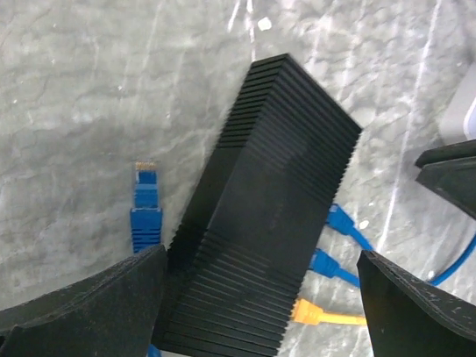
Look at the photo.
1. Does the yellow plug at (309,315) lie on the left-hand or right-hand side of the gripper? Reply in plain English.
Relative to the end effector, the yellow plug at (309,315) falls on the right.
2. Please estimate how far the yellow plug at (309,315) lies ahead of the gripper tips along its pointing axis. Reply in plain English.
The gripper's remaining advance to be level with the yellow plug at (309,315) is 0.4 in.
